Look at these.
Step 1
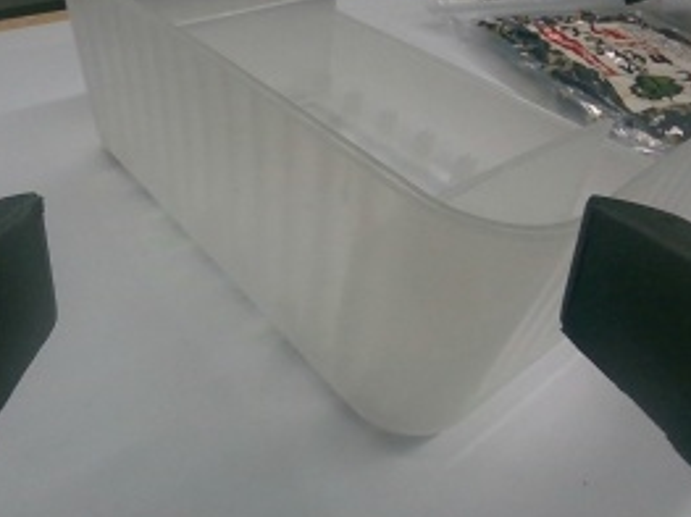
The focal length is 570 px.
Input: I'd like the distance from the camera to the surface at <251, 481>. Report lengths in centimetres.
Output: 16.0
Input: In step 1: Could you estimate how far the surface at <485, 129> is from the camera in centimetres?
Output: 25.8
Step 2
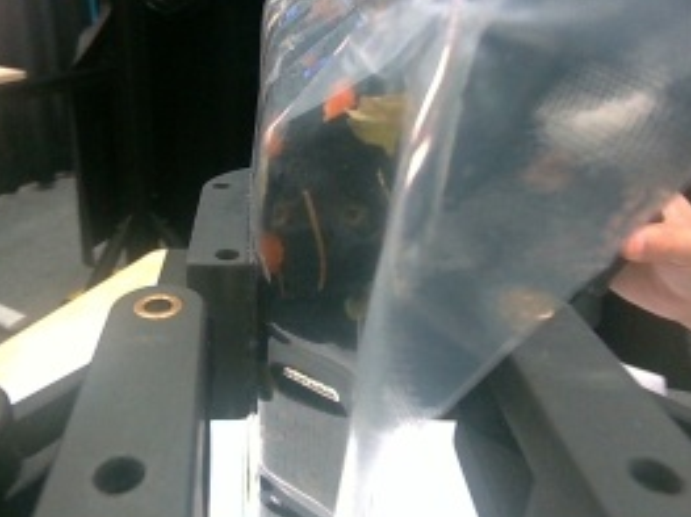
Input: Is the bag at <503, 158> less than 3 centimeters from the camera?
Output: no
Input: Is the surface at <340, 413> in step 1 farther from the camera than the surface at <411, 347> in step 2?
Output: yes
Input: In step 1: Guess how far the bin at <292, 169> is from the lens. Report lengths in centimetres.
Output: 14.4
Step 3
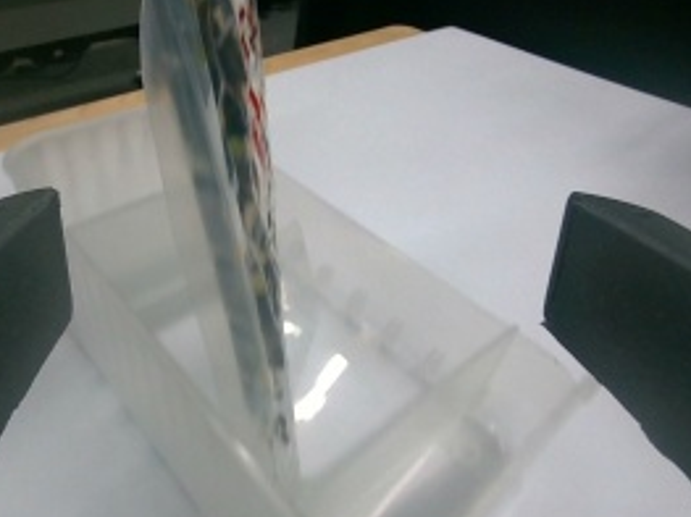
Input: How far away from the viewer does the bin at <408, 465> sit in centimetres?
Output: 25.1
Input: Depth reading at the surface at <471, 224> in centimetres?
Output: 40.3
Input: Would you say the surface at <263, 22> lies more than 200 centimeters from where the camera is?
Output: yes
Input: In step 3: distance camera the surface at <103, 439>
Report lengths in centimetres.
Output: 23.8
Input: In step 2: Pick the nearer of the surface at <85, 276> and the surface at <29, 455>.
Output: surface at <29, 455>
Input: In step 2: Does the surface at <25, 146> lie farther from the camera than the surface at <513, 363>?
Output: yes
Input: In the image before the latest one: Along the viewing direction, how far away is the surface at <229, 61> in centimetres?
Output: 134.9
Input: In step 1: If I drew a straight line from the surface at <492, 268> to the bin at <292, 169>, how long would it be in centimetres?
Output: 5.6
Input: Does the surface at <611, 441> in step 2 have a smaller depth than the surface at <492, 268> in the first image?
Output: yes
